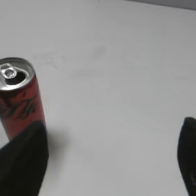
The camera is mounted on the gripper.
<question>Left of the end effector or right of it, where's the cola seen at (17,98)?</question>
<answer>Left.</answer>
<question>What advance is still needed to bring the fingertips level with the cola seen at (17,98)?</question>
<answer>15.0 cm.</answer>
